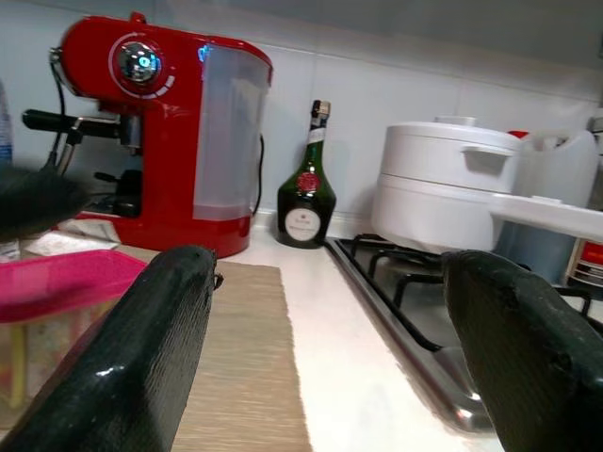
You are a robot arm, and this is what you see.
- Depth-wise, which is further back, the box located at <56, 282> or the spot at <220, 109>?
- the spot at <220, 109>
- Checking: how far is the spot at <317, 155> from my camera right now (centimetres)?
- about 62.5 centimetres
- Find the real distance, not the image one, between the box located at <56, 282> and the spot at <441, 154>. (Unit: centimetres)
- about 44.4 centimetres
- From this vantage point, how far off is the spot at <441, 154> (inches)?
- about 19.5 inches
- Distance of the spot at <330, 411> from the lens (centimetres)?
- about 23.6 centimetres
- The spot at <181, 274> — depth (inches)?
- about 3.0 inches
